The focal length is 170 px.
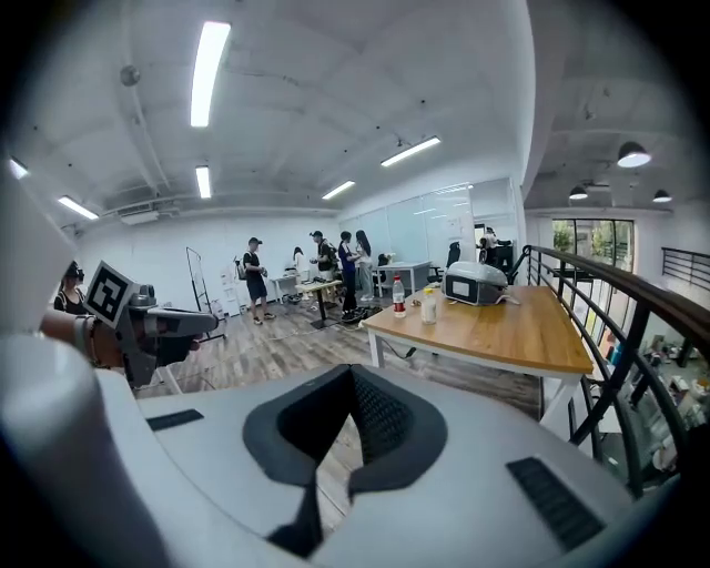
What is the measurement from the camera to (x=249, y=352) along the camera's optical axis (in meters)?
2.095

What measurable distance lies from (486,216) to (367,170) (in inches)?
140.76

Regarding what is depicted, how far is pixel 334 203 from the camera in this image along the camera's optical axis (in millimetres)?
5671

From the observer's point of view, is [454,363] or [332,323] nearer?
[454,363]

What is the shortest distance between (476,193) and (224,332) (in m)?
6.476

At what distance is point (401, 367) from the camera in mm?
1520

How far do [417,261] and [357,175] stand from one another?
3305mm

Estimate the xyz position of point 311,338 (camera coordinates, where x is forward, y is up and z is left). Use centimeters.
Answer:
(239.2, -84.4, 64.5)

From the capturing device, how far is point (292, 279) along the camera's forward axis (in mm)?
5188

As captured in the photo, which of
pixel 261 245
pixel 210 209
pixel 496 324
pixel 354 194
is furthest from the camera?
pixel 354 194

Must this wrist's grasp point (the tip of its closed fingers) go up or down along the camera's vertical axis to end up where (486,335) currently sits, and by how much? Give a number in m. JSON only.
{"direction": "down", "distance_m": 0.163}

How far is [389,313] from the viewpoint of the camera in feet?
3.253

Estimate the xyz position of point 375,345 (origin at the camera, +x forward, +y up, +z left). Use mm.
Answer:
(922, -362, -121)

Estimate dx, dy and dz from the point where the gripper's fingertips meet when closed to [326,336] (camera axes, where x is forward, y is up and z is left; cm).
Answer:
(230.3, -75.5, 40.4)

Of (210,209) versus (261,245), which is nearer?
(210,209)

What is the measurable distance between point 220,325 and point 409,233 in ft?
16.984

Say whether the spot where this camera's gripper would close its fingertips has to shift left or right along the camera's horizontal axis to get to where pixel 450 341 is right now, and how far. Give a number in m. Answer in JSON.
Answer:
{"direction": "right", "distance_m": 0.391}

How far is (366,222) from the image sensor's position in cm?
508.4

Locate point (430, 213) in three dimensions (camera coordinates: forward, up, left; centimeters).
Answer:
(360.6, 163.2, -181.2)

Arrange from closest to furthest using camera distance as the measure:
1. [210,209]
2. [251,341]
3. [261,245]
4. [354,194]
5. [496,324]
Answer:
1. [496,324]
2. [251,341]
3. [210,209]
4. [261,245]
5. [354,194]

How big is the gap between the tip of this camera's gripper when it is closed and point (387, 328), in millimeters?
736

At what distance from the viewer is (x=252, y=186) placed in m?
3.826

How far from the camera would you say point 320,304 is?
9.163 feet

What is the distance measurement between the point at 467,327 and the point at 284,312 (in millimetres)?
3866

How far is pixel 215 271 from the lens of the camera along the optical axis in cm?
372.5

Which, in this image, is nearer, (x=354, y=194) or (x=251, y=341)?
(x=251, y=341)

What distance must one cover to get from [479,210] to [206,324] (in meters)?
5.139
